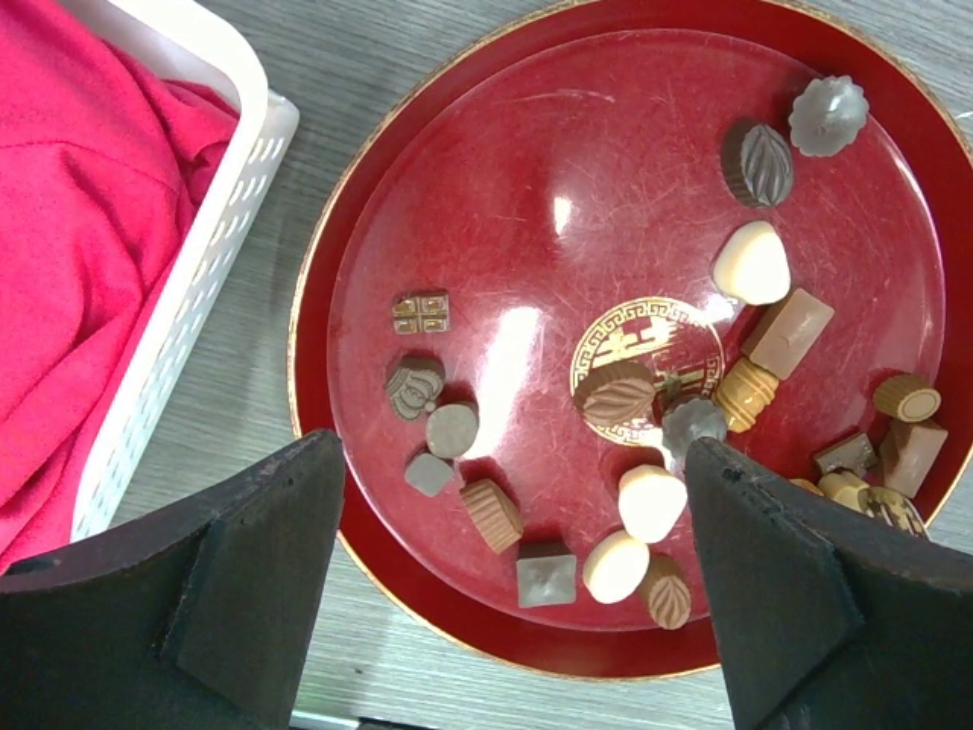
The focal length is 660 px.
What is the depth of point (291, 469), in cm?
11.9
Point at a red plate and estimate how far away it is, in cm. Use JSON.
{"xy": [534, 198], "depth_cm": 26.8}
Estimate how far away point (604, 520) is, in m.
0.318
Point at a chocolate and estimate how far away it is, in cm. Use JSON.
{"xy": [794, 323], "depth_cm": 27.7}
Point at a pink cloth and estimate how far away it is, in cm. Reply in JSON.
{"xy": [50, 152], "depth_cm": 18.7}
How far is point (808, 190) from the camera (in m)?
0.276
